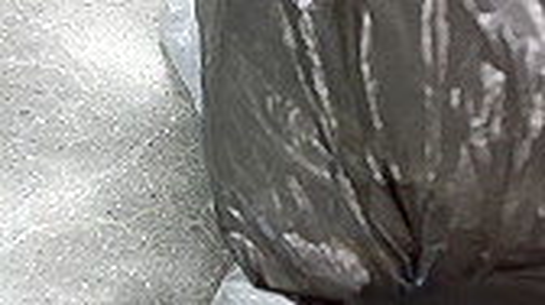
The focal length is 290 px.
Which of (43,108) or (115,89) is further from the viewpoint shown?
(115,89)

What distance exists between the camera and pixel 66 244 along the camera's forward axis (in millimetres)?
235

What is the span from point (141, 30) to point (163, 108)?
7.5 cm

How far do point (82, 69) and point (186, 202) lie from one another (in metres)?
0.147

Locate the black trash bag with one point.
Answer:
(326, 147)

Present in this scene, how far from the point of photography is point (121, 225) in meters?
0.259

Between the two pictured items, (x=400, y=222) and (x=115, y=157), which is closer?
(x=400, y=222)

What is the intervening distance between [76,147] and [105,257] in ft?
0.316

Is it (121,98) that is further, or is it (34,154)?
(121,98)

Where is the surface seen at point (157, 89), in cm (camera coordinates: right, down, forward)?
(-11.2, -6.1, 28.7)

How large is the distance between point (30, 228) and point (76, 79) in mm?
123

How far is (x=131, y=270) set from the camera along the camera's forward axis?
10.26 inches

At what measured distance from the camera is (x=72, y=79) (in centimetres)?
24.4

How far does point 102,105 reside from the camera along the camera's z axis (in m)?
0.252

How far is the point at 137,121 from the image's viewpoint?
271 mm

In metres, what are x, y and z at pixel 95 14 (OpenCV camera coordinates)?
(-0.151, -0.117, 0.251)

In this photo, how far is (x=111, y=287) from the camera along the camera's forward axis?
252 millimetres

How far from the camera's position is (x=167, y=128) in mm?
286
